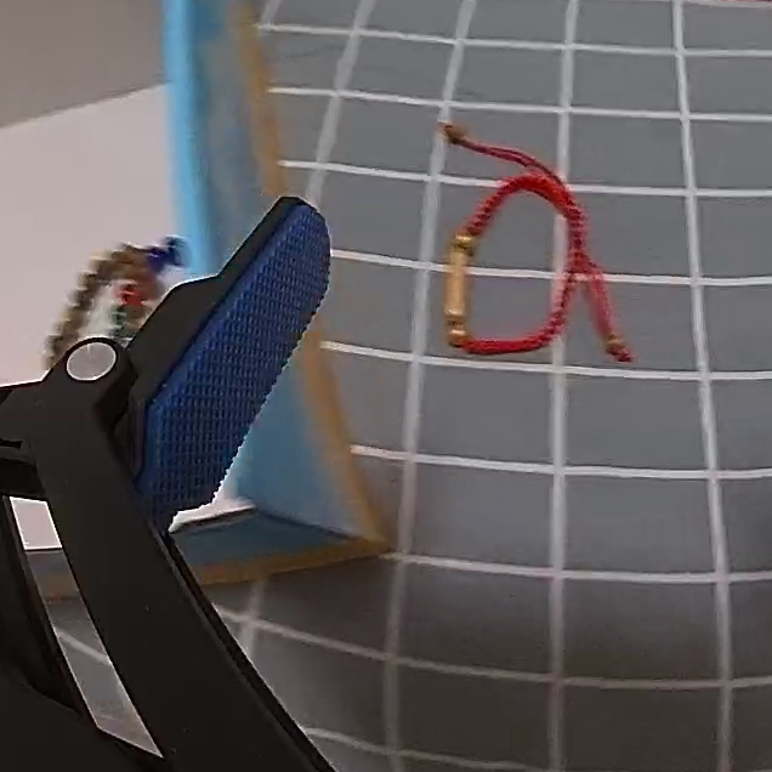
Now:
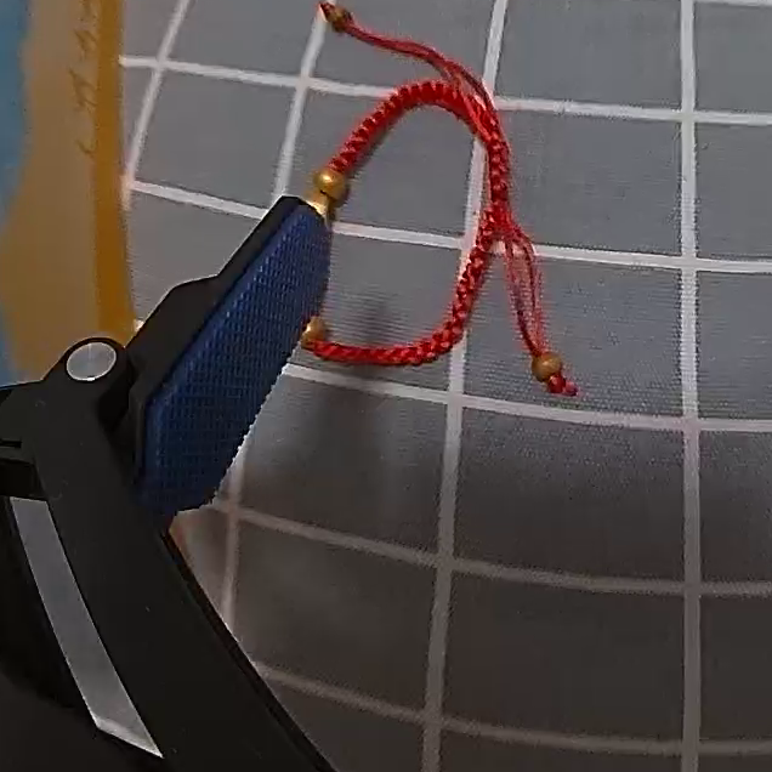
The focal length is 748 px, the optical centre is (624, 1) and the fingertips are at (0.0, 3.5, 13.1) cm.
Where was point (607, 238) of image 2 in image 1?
[649, 268]
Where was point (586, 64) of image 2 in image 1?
[626, 162]
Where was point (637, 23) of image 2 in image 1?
[656, 134]
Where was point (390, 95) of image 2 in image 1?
[499, 185]
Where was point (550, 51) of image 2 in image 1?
[601, 154]
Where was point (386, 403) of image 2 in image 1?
[512, 376]
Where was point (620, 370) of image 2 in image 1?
[661, 350]
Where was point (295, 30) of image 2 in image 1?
[422, 141]
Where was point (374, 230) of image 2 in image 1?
[493, 270]
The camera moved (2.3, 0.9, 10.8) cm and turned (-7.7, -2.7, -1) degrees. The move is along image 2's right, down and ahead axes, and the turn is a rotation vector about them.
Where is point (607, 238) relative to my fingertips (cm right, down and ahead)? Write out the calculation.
In image 1: (649, 268)
Lens distortion: too large to triangulate
Estimated depth ≈ 16.4 cm
Right of the camera ≈ -0.4 cm
Down from the camera ≈ 5.4 cm
Offset = (right, down, depth) − fingertips = (-0.4, 5.4, 16.4) − (0.0, 3.5, 13.1) = (-0.4, 1.9, 3.3) cm
Would the fingertips close on that exact spot? no
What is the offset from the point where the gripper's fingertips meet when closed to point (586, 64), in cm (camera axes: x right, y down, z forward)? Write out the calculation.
In image 1: (626, 162)
Lens distortion: small
Without the rotation = (626, 162) rotated by (7.7, 2.7, 1) degrees = (659, 60)
Parallax in x = 659 − 586 = 73 px
Pixels from centre = 659 − 624 = 35 px
Depth = (focal length × move right − pixels from centre × move ahead) / parallax = (748 × 2.3 − 35 × 10.8) / 73 = (1720.4 − 378) / 73 = 1342.4 / 73 = 18.4 cm
Right of the camera = (x − centre x) × depth / focal length = (586 − 624) × 18.4 / 748 = -0.9 cm
Down from the camera = (y − centre y) × depth / focal length = (64 − 1) × 18.4 / 748 = 1.5 cm
Offset = (right, down, depth) − fingertips = (-0.9, 1.5, 18.4) − (0.0, 3.5, 13.1) = (-0.9, -2.0, 5.3) cm
Would the fingertips close on that exact spot? no
